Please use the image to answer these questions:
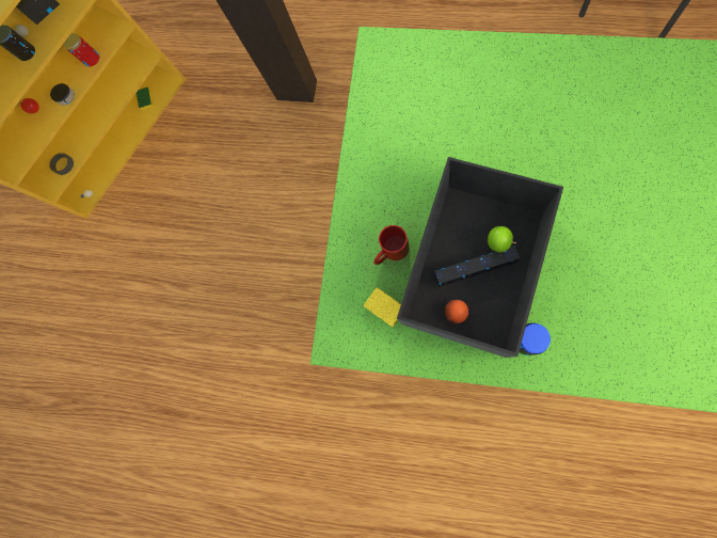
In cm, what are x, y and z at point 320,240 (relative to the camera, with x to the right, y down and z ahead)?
(-17.1, -13.2, 222.2)

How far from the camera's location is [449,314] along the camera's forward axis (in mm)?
1089

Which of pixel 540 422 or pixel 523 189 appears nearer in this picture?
pixel 523 189

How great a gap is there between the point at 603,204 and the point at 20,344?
2.584 m

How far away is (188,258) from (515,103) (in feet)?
5.542

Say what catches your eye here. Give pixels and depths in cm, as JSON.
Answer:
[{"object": "ball", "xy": [456, 311], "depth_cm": 108.1}, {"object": "box", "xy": [476, 266], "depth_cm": 110.4}, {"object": "mug", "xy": [393, 242], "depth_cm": 119.6}, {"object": "sponge", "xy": [383, 306], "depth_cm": 114.2}]

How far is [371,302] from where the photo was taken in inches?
45.23

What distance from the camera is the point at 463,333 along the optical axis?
1.123 m

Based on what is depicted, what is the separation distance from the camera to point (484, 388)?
1968mm

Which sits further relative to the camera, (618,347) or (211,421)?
(211,421)

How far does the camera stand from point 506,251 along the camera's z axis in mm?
1099

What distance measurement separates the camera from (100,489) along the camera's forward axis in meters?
2.164

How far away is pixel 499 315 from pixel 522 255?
160 millimetres

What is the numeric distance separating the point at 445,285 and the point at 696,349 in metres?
0.596

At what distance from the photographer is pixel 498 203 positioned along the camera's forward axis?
117.1 cm

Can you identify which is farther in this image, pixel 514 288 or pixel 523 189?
pixel 514 288

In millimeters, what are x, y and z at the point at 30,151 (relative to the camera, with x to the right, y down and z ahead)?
(-1350, -488, 2064)

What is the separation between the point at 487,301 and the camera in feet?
3.700
